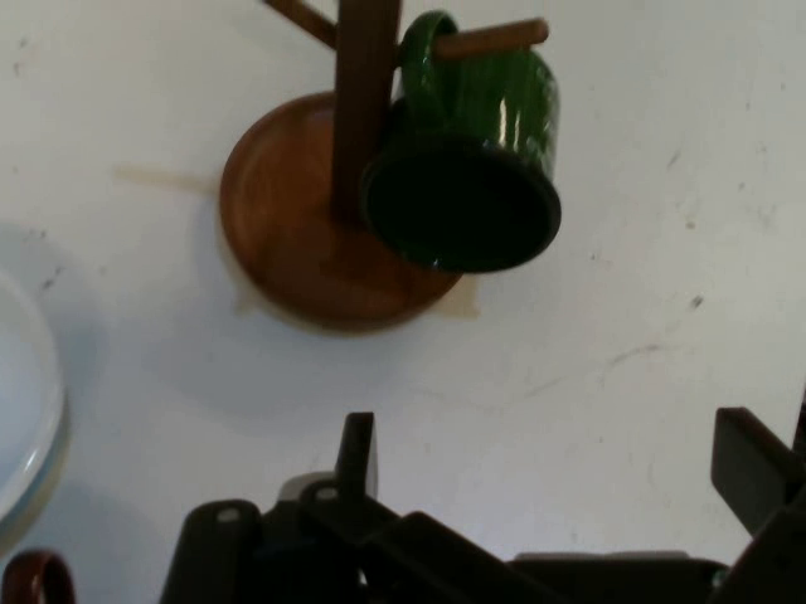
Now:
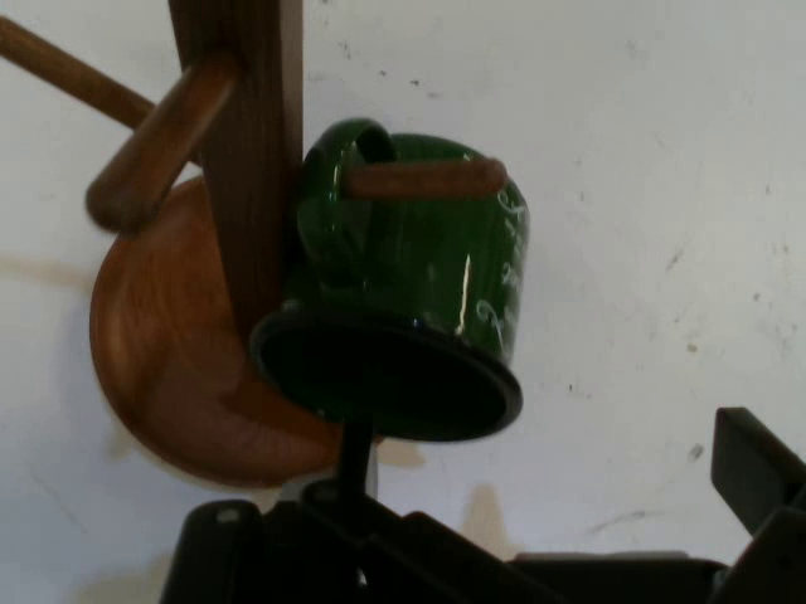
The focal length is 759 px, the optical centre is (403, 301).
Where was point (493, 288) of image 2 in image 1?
[537, 130]
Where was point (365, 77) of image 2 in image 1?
hidden
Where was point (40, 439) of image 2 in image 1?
[184, 300]
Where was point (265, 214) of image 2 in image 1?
[375, 77]
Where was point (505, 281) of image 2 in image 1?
[545, 129]
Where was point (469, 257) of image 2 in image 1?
[519, 108]
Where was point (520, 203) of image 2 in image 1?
[553, 80]
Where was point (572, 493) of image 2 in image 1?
[599, 333]
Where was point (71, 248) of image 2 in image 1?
[193, 162]
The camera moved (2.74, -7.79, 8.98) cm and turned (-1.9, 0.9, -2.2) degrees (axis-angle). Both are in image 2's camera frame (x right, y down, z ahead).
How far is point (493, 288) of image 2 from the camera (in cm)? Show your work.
Same point in image 1: (537, 130)
Lens distortion: small
Without the rotation = (537, 130) rotated by (1.9, -0.9, 2.2) degrees = (533, 109)
Parallax in y = 109 - 288 = -179 px
Pixels from centre = 109 - 301 = -192 px
Depth = (focal length × move down - pixels from centre × move ahead) / parallax = (759 × (-7.79) - (-192) × 8.98) / (-179) = (-5912.61 - (-1724.16)) / (-179) = -4188.45 / (-179) = 23.4 cm
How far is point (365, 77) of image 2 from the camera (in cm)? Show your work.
Same point in image 1: hidden, so can't triangulate
Depth ≈ 41.4 cm
